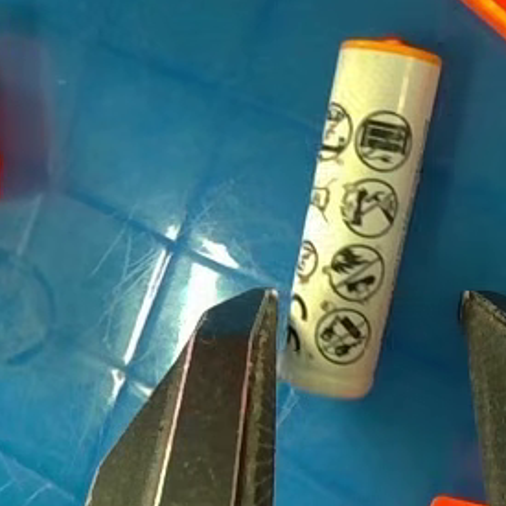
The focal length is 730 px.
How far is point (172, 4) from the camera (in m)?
0.119
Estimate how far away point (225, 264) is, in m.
0.119
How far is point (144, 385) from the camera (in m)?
0.125
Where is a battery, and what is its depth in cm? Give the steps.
Position in the image: (367, 241)
Opposite edges: (323, 394), (394, 40)
Apparent span = sqrt((394 - 323)^2 + (394 - 40)^2) = 361 px
Actual span ≈ 5.0 cm
Depth = focal length * actual span / apparent span = 730 * 5.0 / 361 = 10.1 cm
